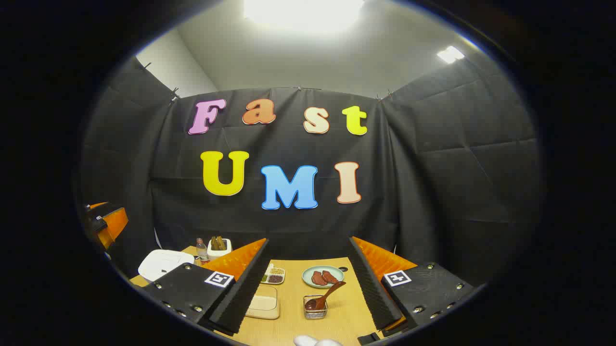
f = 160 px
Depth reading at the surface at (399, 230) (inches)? 32.0
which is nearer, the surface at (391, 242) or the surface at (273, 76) surface at (391, 242)
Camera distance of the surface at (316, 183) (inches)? 37.9
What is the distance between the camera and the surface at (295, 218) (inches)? 35.5
